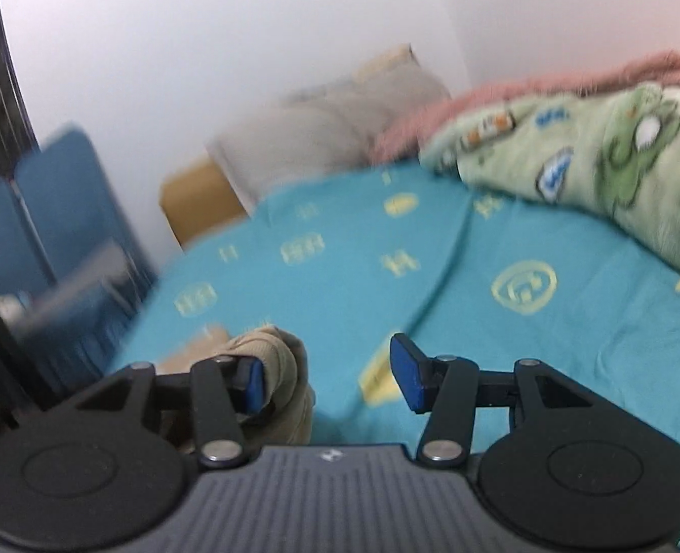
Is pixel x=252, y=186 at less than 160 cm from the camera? yes
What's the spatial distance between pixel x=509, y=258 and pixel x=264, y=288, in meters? It's about 0.337 m.
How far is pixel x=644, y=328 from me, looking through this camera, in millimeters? Its depth is about 234 mm.
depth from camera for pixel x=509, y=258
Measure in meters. About 0.411 m from the camera.
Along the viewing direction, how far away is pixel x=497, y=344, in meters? I'd estimate 0.304 m.
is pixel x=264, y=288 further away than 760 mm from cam no
